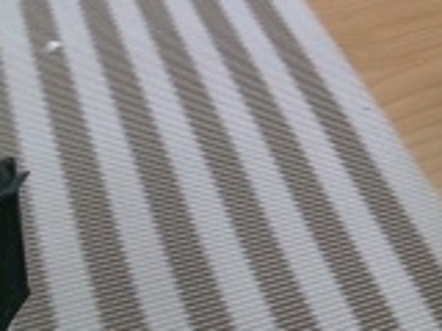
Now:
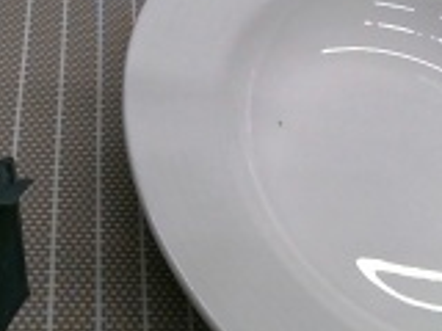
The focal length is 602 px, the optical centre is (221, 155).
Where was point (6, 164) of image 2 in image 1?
on the gripper
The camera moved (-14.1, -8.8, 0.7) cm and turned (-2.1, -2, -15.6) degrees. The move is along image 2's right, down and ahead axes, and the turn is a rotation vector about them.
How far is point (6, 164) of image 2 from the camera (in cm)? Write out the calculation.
Match in image 1: it moves with the camera, so can't triangulate
Estimated depth ≈ 8.7 cm
